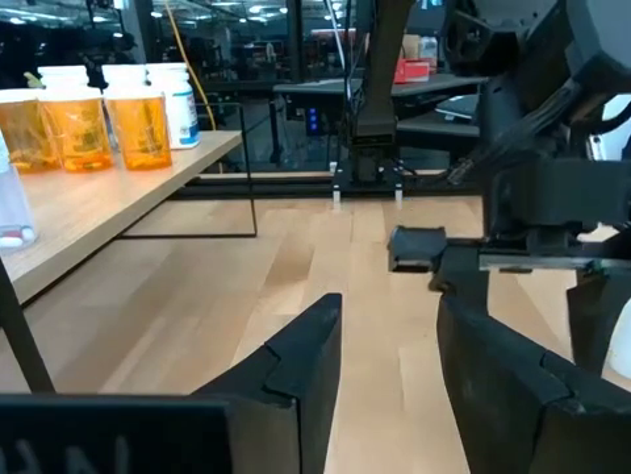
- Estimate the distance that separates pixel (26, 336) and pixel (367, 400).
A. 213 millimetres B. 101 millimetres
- A
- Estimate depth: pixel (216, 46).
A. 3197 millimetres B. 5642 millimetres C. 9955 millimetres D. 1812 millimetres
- A
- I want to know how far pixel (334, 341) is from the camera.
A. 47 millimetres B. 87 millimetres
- B
